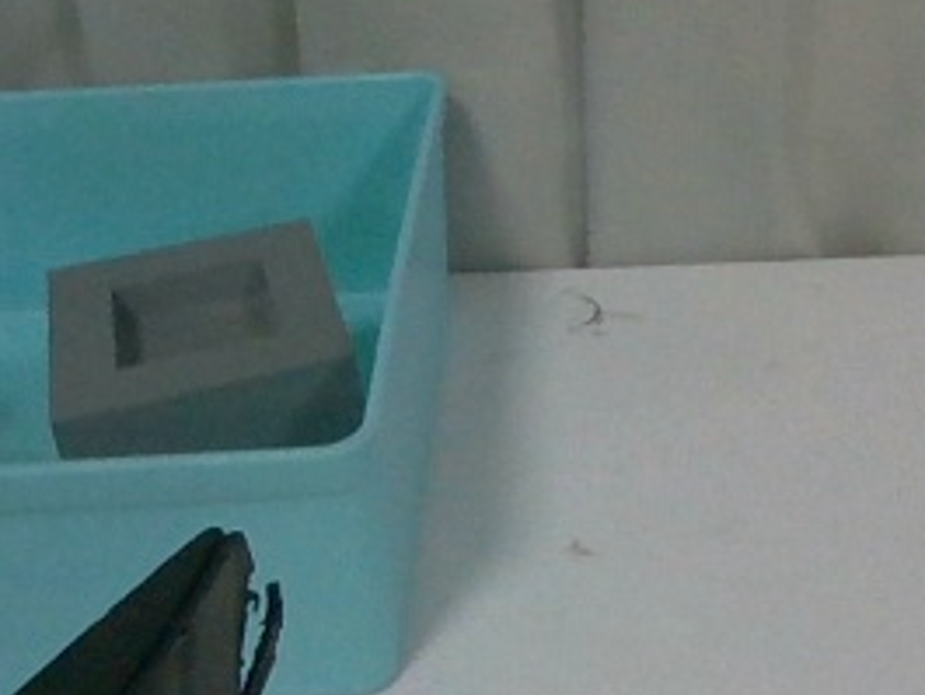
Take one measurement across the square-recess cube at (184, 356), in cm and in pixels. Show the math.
Physical size ≈ 8.8 cm
Edge pixels: (51, 383), (345, 324)
Size in the image = √((345 − 51)² + (383 − 324)²) = 300 px
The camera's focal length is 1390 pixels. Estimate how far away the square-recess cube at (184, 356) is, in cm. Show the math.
Depth = focal length × physical size / size in the image = 1390 × 8.8 / 300 = 40.8 cm
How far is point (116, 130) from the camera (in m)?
0.56
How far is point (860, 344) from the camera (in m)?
0.56
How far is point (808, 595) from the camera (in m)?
0.45
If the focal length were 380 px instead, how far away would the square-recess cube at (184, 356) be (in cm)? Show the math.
Depth = focal length × physical size / size in the image = 380 × 8.8 / 300 = 11.1 cm
